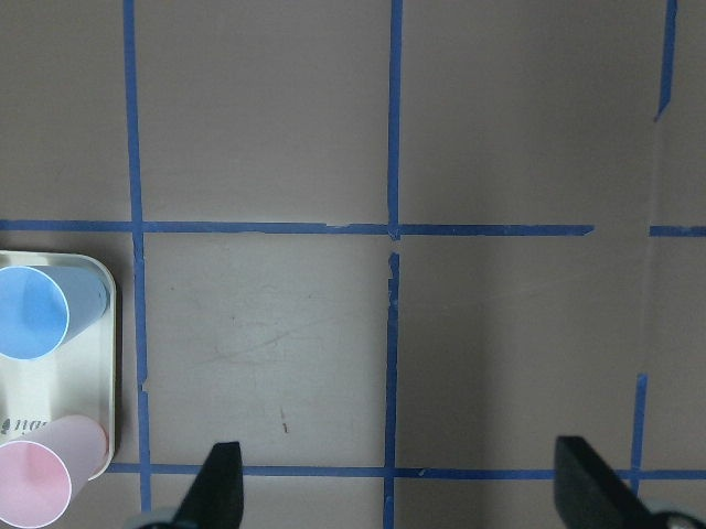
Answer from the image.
Does 40 cm of forward motion overshoot the cup at [50, 303], in terms of where the gripper's fingertips end up? Yes or no?
Answer: yes
Toward which side of the picture must the tray at [70, 380] be pushed to come into line with the gripper?
Answer: right
Does the cup at [50, 303] have to move left or right to be centred horizontally in the picture?
Answer: right
